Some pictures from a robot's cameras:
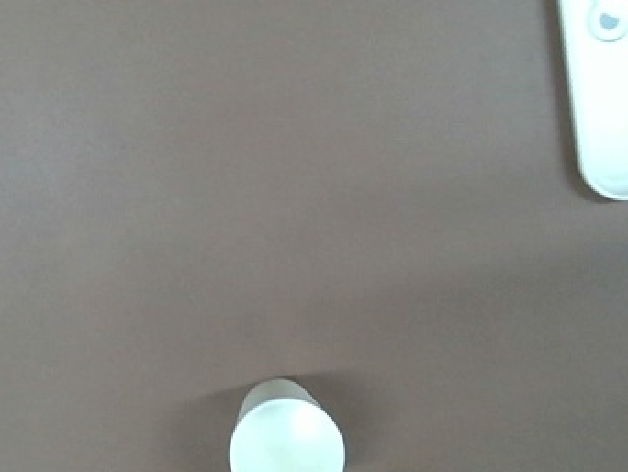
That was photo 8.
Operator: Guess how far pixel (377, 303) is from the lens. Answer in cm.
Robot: About 55.4 cm.
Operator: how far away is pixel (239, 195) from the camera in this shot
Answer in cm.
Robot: About 53.4 cm.
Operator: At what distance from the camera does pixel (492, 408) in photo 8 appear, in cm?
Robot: About 57.2 cm.
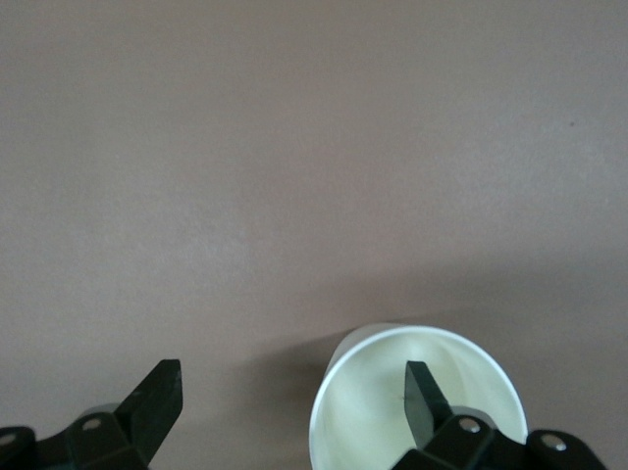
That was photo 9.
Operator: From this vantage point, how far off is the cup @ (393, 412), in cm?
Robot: About 21.0 cm.
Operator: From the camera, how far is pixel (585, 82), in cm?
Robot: About 22.6 cm.
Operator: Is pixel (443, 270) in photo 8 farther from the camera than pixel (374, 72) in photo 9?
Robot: Yes.
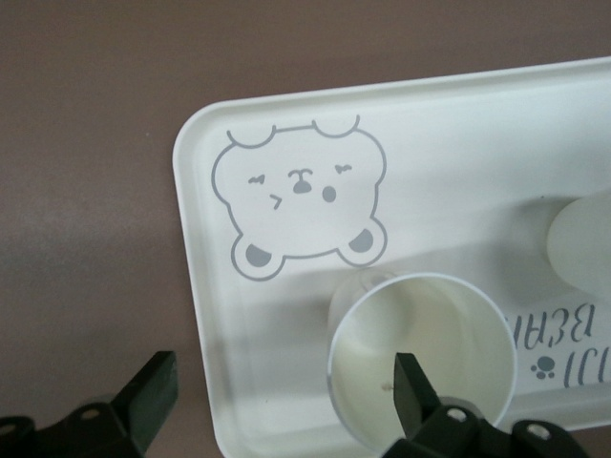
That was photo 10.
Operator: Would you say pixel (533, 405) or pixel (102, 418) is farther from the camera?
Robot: Pixel (533, 405).
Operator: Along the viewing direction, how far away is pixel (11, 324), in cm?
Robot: About 21.8 cm.
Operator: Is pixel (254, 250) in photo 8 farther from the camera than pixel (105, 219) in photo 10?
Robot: Yes.
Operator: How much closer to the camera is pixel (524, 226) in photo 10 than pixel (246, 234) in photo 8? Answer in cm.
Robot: 30.9 cm.
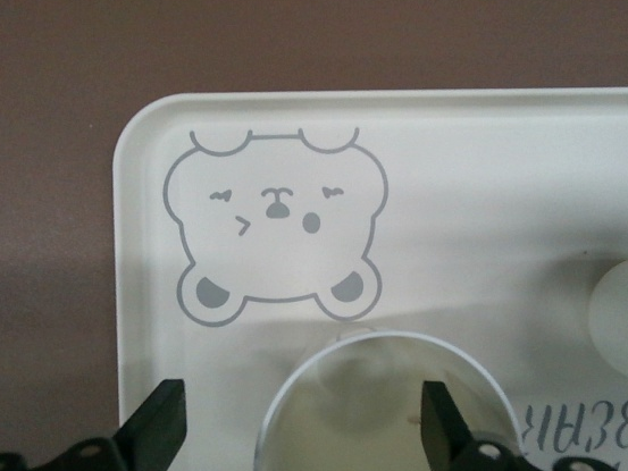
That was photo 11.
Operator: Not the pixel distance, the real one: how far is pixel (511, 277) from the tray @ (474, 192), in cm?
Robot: About 4.4 cm.
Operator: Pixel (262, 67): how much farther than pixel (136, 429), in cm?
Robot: About 9.1 cm.
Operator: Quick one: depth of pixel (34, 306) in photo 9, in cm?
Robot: About 22.0 cm.
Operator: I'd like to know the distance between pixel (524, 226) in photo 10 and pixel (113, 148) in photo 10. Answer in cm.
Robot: About 25.3 cm.
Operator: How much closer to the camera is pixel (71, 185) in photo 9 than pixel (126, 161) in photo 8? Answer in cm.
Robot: 29.6 cm.
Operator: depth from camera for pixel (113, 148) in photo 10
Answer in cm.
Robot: About 21.6 cm.
